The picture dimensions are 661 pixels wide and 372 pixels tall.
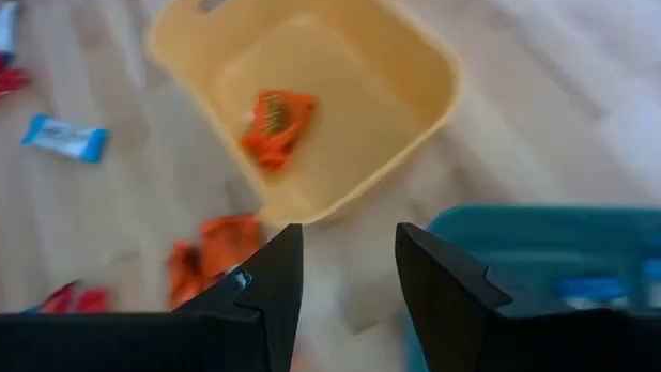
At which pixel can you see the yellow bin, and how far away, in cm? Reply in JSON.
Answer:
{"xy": [413, 57], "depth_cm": 22.6}

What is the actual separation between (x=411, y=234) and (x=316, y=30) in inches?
10.46

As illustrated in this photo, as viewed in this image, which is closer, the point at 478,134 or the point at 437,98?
the point at 437,98

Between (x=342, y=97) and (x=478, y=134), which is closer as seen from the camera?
(x=478, y=134)

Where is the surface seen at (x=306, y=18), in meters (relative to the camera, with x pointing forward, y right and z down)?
(0.313, -0.022, -0.152)

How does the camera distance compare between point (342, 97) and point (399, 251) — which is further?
point (342, 97)

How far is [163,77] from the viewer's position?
33.8cm

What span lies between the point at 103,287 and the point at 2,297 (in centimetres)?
10.5

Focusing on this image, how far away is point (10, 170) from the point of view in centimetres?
34.7

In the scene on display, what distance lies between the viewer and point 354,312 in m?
0.248

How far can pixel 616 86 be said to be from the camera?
251mm

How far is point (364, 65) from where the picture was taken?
0.289 metres

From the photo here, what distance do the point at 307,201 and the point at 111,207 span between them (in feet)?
0.607

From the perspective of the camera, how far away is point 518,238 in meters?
0.208

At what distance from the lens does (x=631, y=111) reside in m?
0.244

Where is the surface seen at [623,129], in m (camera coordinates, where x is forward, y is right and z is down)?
(0.242, 0.204, -0.039)

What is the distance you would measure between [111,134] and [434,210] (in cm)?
30.6

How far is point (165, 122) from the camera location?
1.061 ft
